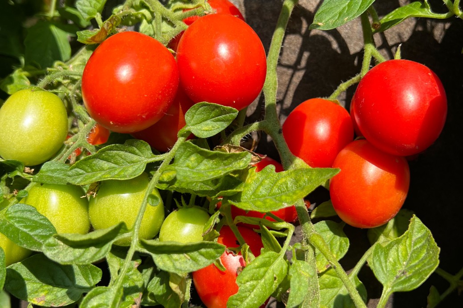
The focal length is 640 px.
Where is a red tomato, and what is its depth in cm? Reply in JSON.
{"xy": [129, 82], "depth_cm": 26.7}
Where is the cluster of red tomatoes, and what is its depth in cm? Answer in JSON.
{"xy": [380, 141], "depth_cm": 28.2}
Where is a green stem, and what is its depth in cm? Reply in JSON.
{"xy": [141, 212], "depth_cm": 24.7}
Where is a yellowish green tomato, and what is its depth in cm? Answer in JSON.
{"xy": [126, 206], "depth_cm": 27.5}
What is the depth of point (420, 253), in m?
0.266
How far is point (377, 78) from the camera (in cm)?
28.0
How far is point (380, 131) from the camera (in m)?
0.279
